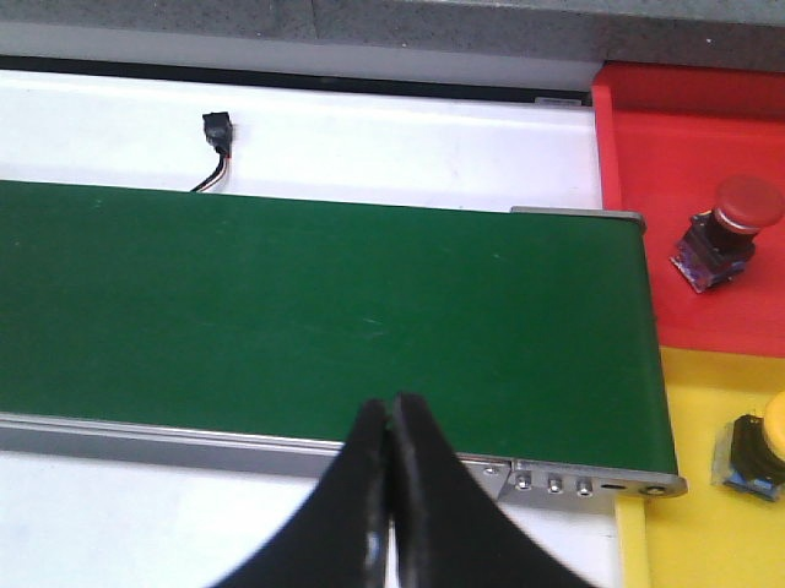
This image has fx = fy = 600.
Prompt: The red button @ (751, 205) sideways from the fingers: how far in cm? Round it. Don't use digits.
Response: Right twenty centimetres.

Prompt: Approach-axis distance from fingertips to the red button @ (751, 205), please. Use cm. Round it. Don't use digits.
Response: Twenty-five centimetres.

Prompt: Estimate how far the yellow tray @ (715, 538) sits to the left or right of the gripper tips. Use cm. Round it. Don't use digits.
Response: Right seventeen centimetres.

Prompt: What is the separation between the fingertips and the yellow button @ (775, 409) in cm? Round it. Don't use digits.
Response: Twenty-five centimetres.

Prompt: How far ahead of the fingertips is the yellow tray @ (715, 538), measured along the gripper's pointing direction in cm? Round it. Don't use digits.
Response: Sixteen centimetres.

